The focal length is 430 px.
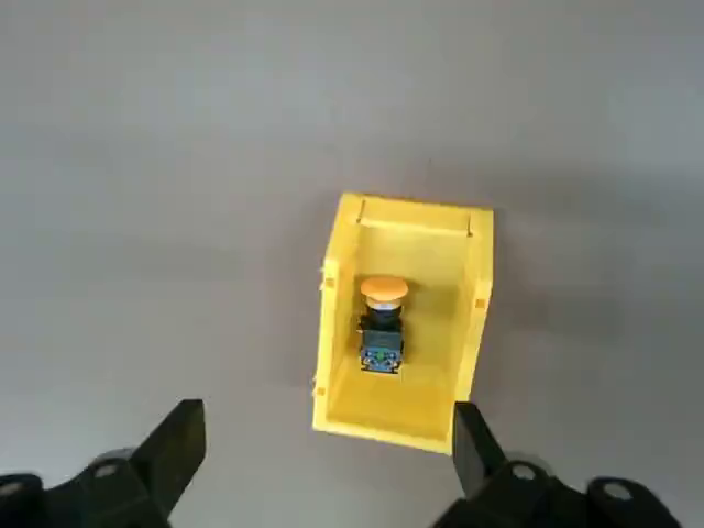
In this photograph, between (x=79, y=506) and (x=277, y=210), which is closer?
(x=79, y=506)

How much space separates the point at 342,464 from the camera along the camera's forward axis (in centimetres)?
44.1

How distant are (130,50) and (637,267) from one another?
449 millimetres

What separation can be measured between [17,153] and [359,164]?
0.320m

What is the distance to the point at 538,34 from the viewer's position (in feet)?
0.991

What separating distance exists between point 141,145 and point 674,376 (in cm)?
50.1

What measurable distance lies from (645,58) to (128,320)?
19.42 inches

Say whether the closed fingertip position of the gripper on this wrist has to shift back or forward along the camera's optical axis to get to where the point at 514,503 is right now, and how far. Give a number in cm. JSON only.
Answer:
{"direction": "back", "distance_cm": 7.1}

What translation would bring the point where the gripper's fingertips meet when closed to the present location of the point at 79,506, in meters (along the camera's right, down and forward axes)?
(-0.049, -0.002, -0.068)

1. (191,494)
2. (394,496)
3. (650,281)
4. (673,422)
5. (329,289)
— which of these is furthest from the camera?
(191,494)

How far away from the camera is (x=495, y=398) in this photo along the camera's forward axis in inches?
15.43

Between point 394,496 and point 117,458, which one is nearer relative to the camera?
point 117,458

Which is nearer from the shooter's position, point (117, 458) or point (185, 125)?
point (117, 458)

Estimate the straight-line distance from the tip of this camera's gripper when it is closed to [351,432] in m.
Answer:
0.197

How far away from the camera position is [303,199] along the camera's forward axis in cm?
36.4

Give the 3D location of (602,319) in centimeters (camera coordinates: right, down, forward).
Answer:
(20.8, 4.1, 35.5)

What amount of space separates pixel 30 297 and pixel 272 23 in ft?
1.203

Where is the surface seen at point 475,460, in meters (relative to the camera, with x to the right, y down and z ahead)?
(0.031, 0.049, 0.109)

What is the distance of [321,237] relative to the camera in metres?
0.371

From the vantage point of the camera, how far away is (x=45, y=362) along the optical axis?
0.461 meters

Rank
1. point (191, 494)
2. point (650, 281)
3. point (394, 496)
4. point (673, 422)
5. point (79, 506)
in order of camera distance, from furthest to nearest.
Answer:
point (191, 494)
point (394, 496)
point (673, 422)
point (650, 281)
point (79, 506)

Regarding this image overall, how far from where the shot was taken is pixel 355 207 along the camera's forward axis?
33.2 cm

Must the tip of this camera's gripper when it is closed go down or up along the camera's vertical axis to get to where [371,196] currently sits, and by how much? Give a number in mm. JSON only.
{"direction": "up", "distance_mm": 112}

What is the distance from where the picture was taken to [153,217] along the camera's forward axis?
0.390 metres

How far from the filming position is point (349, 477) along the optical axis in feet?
1.459

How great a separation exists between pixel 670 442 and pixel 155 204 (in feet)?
1.674

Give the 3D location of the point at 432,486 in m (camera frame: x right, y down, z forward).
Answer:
(0.080, 0.221, 0.432)
